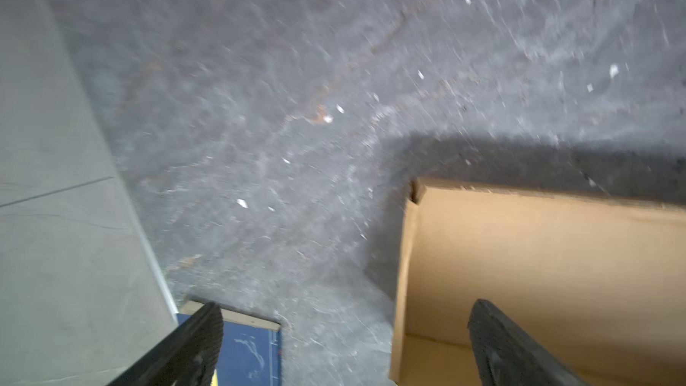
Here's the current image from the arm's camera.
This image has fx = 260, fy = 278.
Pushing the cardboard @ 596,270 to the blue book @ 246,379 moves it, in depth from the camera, farther
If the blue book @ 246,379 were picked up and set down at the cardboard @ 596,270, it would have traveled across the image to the right.
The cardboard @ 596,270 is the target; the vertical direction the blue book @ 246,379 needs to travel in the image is up.
